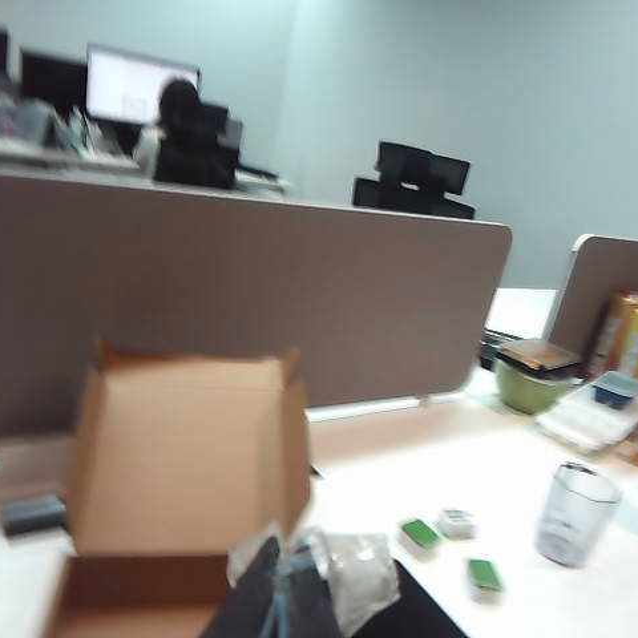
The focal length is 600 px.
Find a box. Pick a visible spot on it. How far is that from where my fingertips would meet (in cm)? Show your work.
Where the fingertips would meet: at (284, 562), depth ≈ 9.5 cm
Box: at (189, 459), depth ≈ 59.8 cm
Forward = object depth - fingertip depth = 59.8 - 9.5 = 50.3 cm
Right of the fingertips ≈ -14.3 cm
Down from the fingertips ≈ 9.9 cm
Total distance = √(forward² + right² + down²) = √(50.3² + (-14.3)² + 9.9²) = 53.2 cm
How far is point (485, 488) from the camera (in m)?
0.88
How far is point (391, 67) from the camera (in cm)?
421.5
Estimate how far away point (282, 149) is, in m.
5.42
